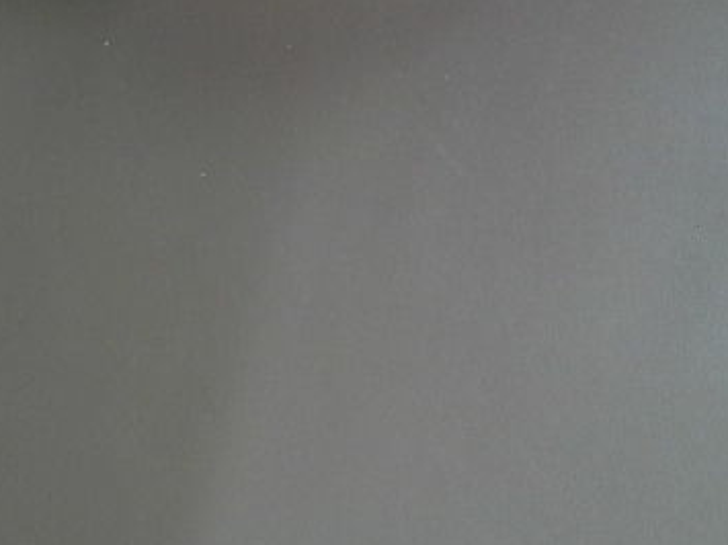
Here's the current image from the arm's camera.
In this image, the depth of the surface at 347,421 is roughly 0.340 m.
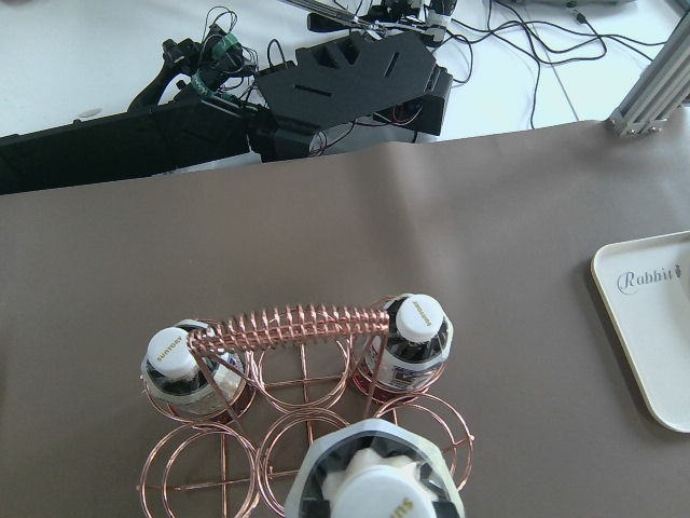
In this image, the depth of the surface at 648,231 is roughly 0.625 m.
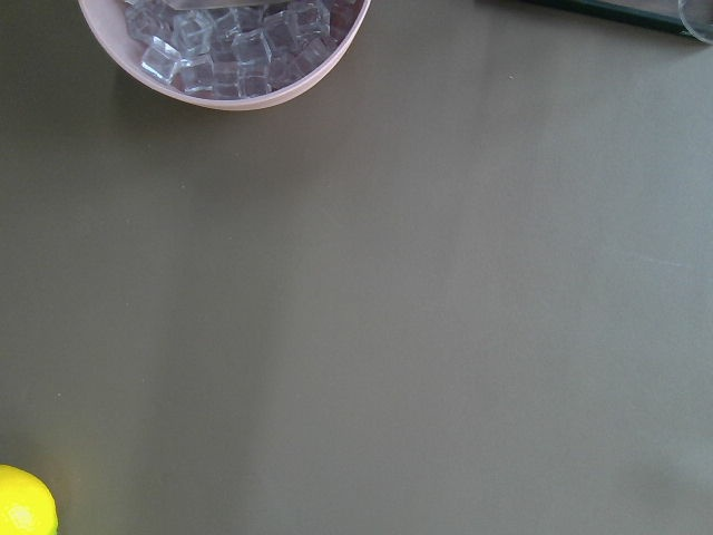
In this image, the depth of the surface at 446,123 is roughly 0.427 m.
